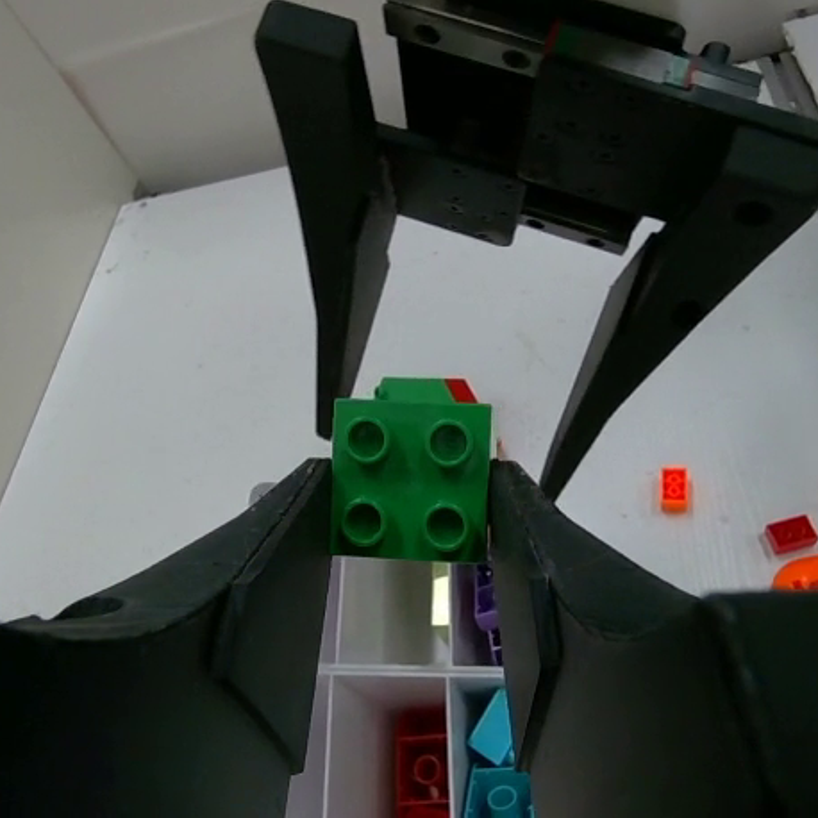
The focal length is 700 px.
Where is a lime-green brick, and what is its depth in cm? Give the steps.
Pixel: (408, 461)
Endpoints: (409, 557), (412, 401)
Apparent size = √((412 − 409)² + (557 − 401)²) = 156 px
Physical size ≈ 3.0 cm
Depth = focal length × physical size ÷ apparent size = 700 × 3.0 ÷ 156 = 13.5 cm
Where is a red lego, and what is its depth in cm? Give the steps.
Pixel: (793, 533)
Endpoints: (768, 541), (814, 527)
Apparent size = √((814 − 768)² + (541 − 527)²) = 48 px
Physical size ≈ 2.7 cm
Depth = focal length × physical size ÷ apparent size = 700 × 2.7 ÷ 48 = 39.4 cm
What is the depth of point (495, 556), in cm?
12.6
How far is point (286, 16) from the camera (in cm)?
14.0
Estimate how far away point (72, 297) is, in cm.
72.0
